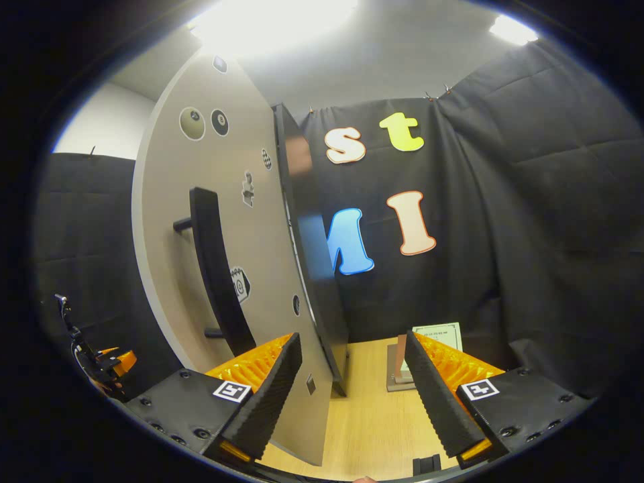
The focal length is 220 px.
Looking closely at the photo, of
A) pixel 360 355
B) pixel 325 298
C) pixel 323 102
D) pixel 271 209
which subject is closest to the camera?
pixel 271 209

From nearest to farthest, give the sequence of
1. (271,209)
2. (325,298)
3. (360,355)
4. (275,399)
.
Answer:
(275,399)
(271,209)
(325,298)
(360,355)

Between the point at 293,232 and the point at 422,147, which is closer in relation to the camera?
the point at 293,232

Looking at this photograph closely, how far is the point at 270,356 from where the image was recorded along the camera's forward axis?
109mm

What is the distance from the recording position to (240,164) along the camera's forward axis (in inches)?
10.33

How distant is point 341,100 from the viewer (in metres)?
0.88

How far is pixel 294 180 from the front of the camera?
1.446 feet

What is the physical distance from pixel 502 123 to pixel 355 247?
2.622 feet

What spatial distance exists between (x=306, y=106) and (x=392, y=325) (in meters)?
1.25

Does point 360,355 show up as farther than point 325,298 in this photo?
Yes

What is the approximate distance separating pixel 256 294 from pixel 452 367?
222 millimetres

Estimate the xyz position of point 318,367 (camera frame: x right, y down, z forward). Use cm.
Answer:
(-1.6, 29.0, 36.7)

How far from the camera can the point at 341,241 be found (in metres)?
0.81

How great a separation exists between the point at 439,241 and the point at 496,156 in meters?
0.44

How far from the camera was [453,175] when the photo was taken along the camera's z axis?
67.6cm

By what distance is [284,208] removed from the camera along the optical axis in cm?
40.7

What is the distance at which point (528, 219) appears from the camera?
43.5 cm

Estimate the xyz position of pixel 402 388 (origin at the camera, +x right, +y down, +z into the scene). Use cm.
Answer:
(21.3, 48.5, 44.4)

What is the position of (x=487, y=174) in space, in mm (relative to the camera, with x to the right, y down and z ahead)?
(561, -276, 541)

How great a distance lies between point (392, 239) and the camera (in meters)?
0.77

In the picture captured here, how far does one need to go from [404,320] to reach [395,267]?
24.7 cm

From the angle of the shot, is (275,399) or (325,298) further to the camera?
(325,298)

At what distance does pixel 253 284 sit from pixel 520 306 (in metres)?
0.80
